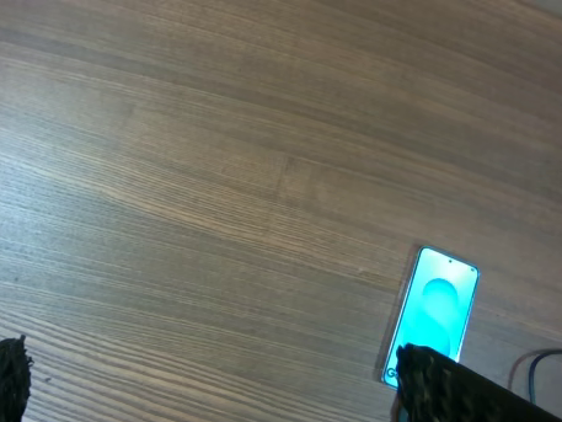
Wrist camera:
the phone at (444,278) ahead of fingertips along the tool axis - 27.3 centimeters
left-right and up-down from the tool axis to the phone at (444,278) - right: 23.0 centimeters, down: 16.0 centimeters
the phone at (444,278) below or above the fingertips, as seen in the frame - above
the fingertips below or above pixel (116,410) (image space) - above
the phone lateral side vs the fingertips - right
